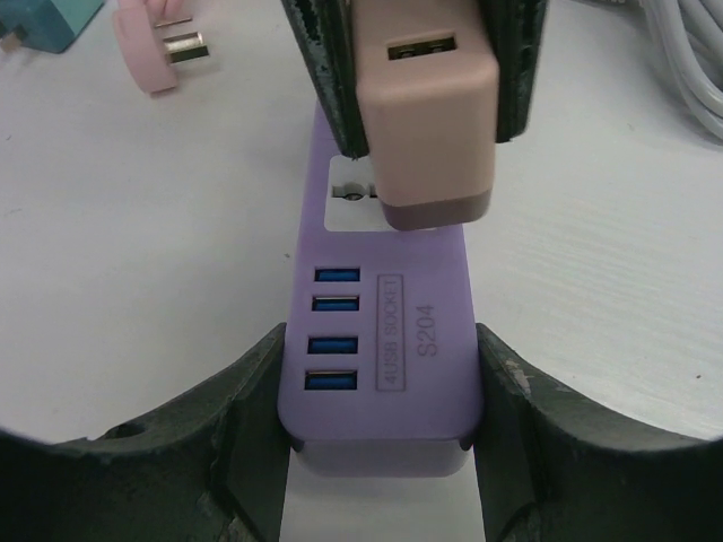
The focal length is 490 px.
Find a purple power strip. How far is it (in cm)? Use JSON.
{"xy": [381, 388], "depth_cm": 11.4}
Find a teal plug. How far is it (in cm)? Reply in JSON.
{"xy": [42, 25], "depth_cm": 24.3}
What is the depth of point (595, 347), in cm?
17.7
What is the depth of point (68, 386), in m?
0.179
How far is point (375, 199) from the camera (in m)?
0.149
